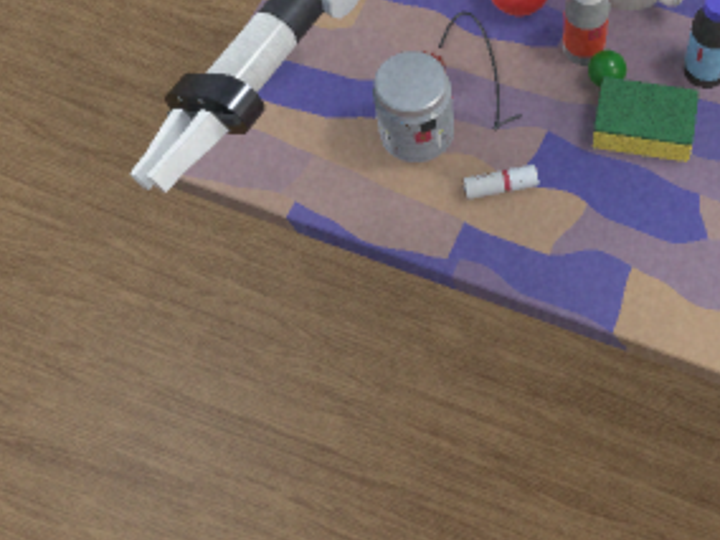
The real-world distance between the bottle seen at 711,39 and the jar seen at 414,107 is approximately 0.29 m.
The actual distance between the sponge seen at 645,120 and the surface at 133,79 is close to 1.24 m.
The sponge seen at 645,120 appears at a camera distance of 1.20 m.
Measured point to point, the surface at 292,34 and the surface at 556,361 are 0.93 m apart.
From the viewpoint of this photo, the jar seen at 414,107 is 1.17 m away.
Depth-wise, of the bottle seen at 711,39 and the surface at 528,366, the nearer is the bottle seen at 711,39.
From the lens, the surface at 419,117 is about 1.18 m away.
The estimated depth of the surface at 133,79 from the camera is 2.24 m.
